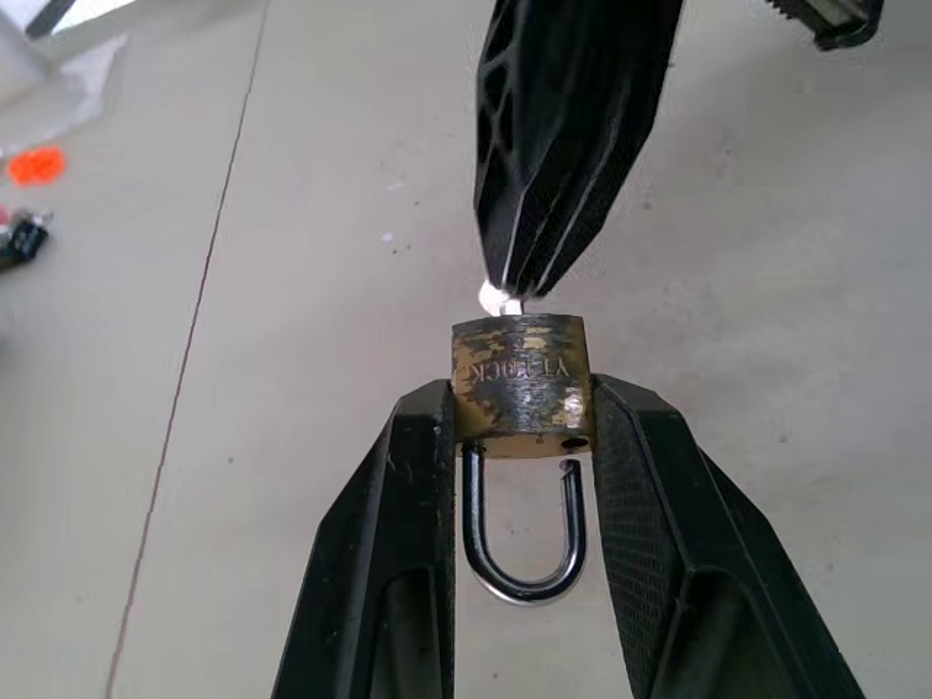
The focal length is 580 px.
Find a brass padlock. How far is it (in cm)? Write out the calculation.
Location: (522, 392)
Edges: (453, 392), (589, 380)
Size in pixels = sqrt((589 - 453)**2 + (392 - 380)**2) = 137 px
Physical size ~ 2.2 cm
Distance from the camera = focal length * physical size / size in pixels = 580 * 2.2 / 137 = 9.3 cm
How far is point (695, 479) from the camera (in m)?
0.066
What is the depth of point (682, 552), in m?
0.059
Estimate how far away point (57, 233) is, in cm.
34.8
